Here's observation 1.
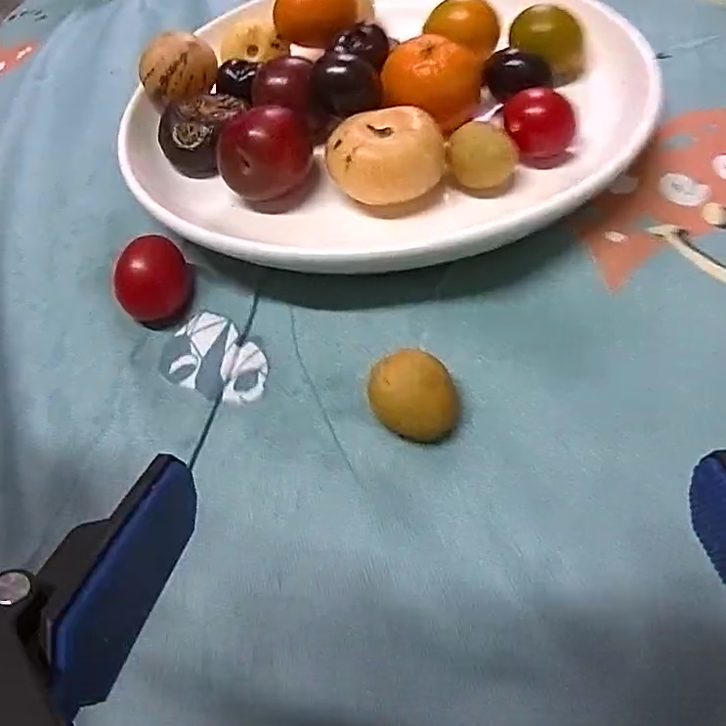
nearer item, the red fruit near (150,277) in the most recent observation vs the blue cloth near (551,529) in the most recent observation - The blue cloth
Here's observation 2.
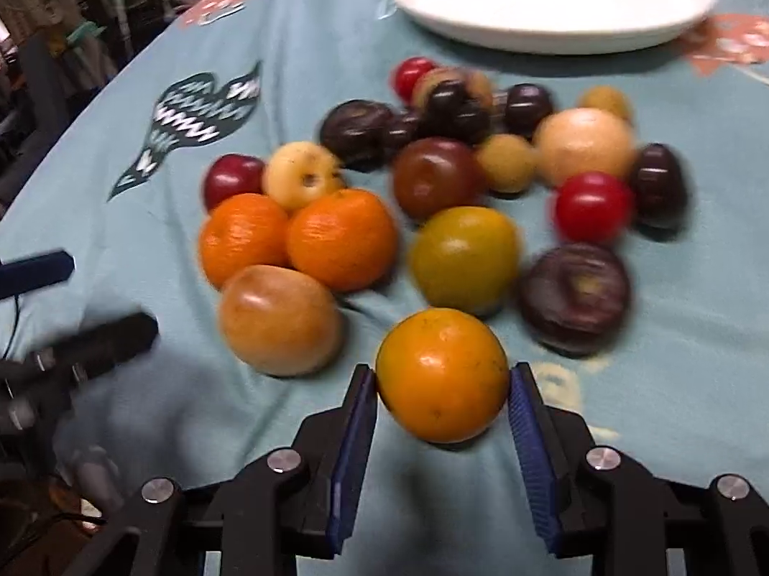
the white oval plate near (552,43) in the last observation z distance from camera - 225 millimeters
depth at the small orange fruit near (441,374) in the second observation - 109 millimeters
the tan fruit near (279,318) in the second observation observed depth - 140 millimeters
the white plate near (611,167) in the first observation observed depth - 204 millimeters
